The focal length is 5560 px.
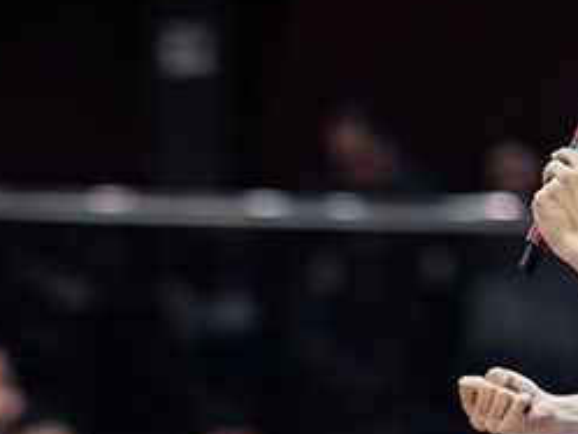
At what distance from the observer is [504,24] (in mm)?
16484

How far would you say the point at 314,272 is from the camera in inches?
634

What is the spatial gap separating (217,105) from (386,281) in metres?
3.74

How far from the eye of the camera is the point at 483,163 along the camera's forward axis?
17821 mm

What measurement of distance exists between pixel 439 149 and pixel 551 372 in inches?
146

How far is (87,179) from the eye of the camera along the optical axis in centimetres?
2067

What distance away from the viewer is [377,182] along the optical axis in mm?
17327

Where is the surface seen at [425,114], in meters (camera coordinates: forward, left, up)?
(18.15, -0.45, 0.33)

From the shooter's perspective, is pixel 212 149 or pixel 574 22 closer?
pixel 574 22

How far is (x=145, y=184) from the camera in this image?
65.9ft

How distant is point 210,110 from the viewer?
63.4ft

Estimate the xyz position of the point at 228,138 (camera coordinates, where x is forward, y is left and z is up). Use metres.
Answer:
(19.32, 0.21, 0.27)

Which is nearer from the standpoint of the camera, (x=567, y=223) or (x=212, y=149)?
(x=567, y=223)

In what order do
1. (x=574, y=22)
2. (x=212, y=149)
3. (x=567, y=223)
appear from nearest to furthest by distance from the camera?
(x=567, y=223), (x=574, y=22), (x=212, y=149)

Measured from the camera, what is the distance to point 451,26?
17591mm

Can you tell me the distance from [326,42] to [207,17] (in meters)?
0.66

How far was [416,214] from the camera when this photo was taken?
50.5ft

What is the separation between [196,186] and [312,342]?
10.9ft

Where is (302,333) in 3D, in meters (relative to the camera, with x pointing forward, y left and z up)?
(16.24, -0.04, -0.34)

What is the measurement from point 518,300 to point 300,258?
1506mm

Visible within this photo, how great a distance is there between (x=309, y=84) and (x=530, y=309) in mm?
4267

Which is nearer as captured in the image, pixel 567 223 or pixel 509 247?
pixel 567 223

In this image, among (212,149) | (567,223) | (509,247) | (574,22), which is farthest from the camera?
(212,149)
